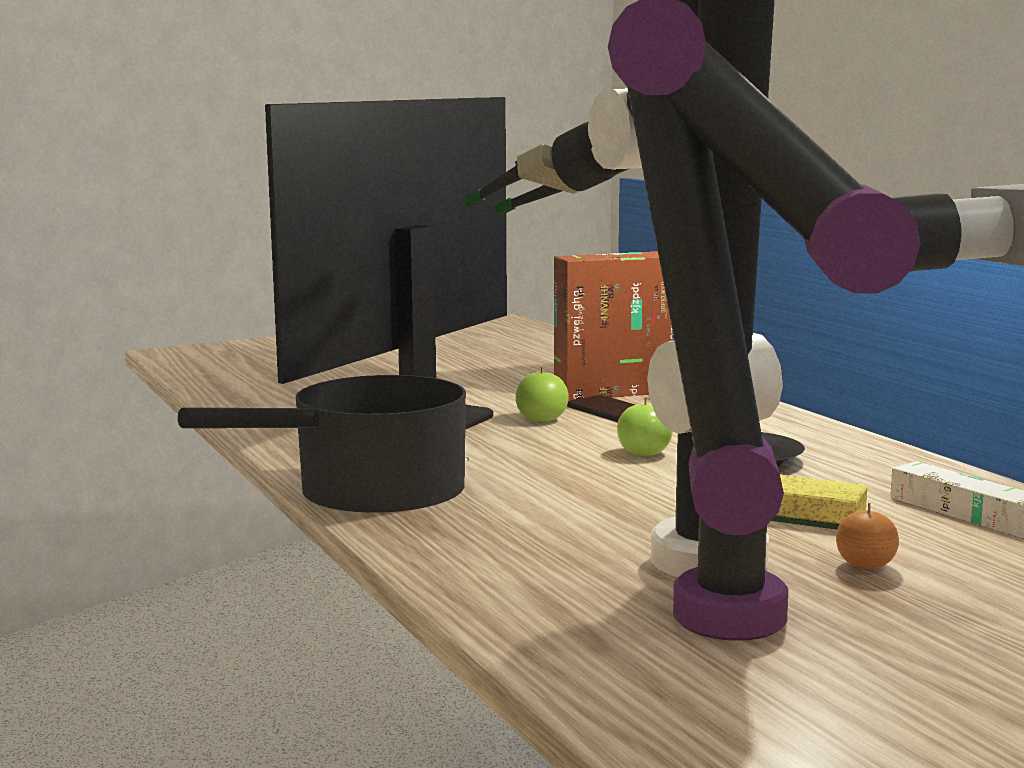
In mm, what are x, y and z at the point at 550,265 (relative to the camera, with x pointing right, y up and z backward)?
(143, 440, -4917)

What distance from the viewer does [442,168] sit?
1865 mm

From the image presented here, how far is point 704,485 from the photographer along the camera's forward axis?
1.127 m

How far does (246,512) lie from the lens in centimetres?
403.3

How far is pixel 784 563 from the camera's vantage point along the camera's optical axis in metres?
1.331

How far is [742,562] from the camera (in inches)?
45.36

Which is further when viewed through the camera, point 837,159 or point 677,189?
point 837,159

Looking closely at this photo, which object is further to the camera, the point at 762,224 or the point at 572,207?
the point at 572,207

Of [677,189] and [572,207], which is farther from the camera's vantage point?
[572,207]

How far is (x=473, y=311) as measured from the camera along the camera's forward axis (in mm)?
1979

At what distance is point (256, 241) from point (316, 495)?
2.508m

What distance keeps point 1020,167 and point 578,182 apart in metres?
2.933

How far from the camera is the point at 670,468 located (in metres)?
1.655

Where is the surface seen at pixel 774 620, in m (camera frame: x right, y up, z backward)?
(0.229, -0.206, -1.154)

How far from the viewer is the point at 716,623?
1146mm

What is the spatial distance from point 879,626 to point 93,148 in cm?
283.2

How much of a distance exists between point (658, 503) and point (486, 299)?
1.944 ft

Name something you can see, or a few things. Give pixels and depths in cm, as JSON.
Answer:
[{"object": "sponge", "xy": [819, 501], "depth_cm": 143.0}, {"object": "pot", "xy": [367, 444], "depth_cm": 147.4}]
